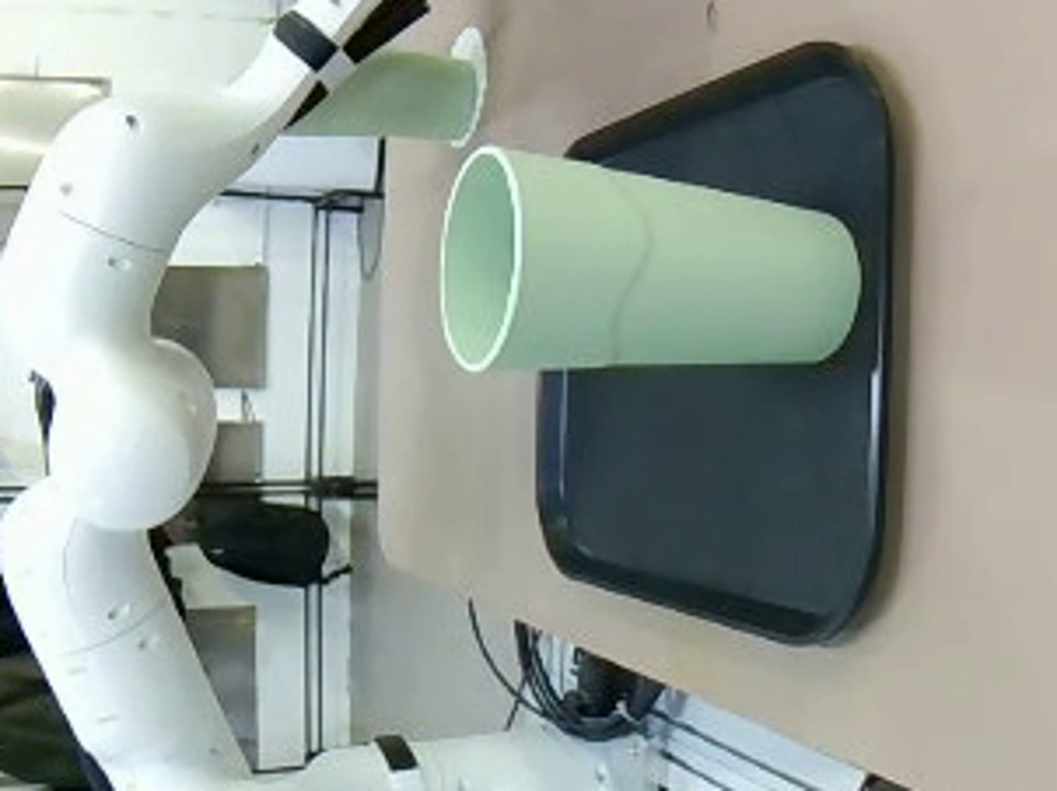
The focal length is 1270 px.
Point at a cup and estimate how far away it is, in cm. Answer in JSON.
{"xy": [642, 260], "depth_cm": 46.0}
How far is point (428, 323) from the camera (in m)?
1.035
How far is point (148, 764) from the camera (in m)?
0.906
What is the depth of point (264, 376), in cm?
426.7
